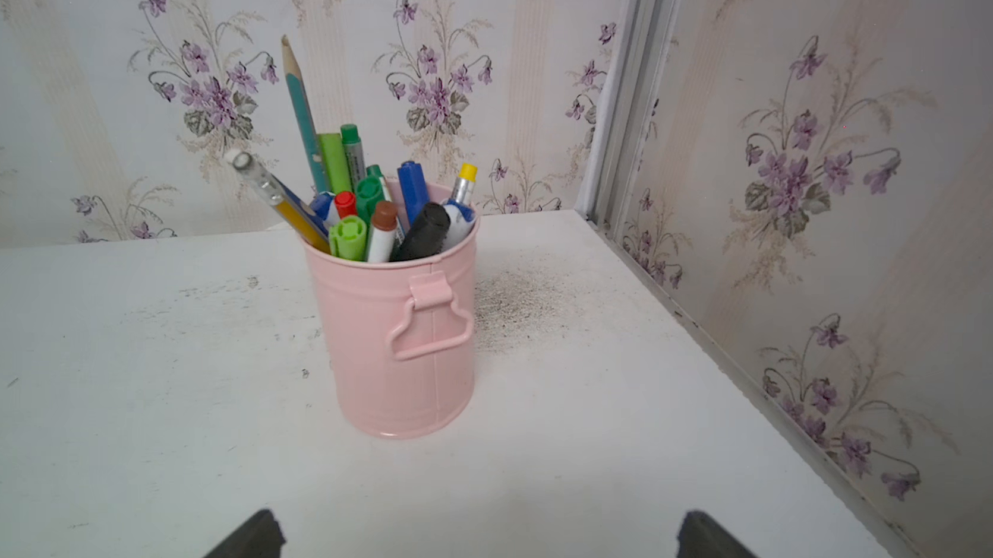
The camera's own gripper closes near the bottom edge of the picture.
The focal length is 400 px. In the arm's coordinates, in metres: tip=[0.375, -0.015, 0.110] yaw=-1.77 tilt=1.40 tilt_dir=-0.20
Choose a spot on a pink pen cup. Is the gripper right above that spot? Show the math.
Pink pen cup: at (402, 334)
Spot straight below the gripper: below the picture
Offset right in the picture ≈ -0.033 m
Offset up in the picture ≈ 0.108 m
Picture right, in the arm's axes = (cos(yaw), sin(yaw)) = (cos(-1.77), sin(-1.77)) = (-0.198, -0.980)
Picture up, in the arm's axes = (-sin(yaw), cos(yaw)) = (0.980, -0.198)
Move = offset right × picture right + offset up × picture up = -0.033 × (-0.198, -0.980) + 0.108 × (0.980, -0.198) = (0.112, 0.011) m
Goal = tip + move = (0.375, -0.015) + (0.112, 0.011) = (0.487, -0.004) m
Length of the move = √(0.112² + 0.011²) = 0.113 m
Lined up (within 0.02 m)? 0.113 ≥ 0.02, so no
